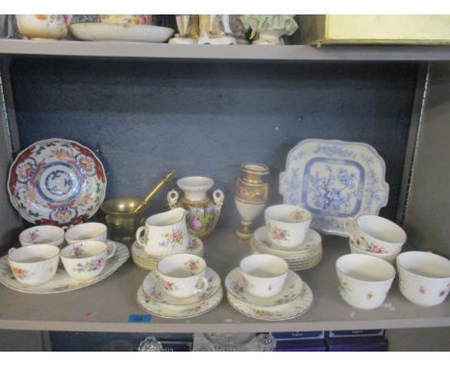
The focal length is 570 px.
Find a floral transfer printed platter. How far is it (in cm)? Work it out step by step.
Location: (335, 182)
Opposite edges: (280, 174), (388, 189)
Size in the image = √((388 - 280)² + (189 - 174)²) = 109 px
Actual size ≈ 22.7 cm
Depth = focal length × actual size / size in the image = 570 × 22.7 / 109 = 118.7 cm
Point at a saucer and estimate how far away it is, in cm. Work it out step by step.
Location: (177, 309)
Opposite edges: (139, 306), (219, 303)
Size in the image = √((219 - 139)² + (306 - 303)²) = 80 px
Actual size ≈ 13.5 cm
Depth = focal length × actual size / size in the image = 570 × 13.5 / 80 = 96.2 cm
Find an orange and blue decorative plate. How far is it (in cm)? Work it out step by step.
Location: (57, 183)
Opposite edges: (8, 183), (106, 183)
Size in the image = 106 - 8 = 98 px
Actual size ≈ 20.2 cm
Depth = focal length × actual size / size in the image = 570 × 20.2 / 98 = 117.5 cm
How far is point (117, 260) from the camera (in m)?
1.078
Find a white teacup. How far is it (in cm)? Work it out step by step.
Location: (376, 233)
Opposite edges: (345, 226), (405, 241)
Size in the image = √((405 - 345)² + (241 - 226)²) = 62 px
Actual size ≈ 11.7 cm
Depth = focal length × actual size / size in the image = 570 × 11.7 / 62 = 107.6 cm
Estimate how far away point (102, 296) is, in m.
1.002
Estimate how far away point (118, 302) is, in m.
0.988
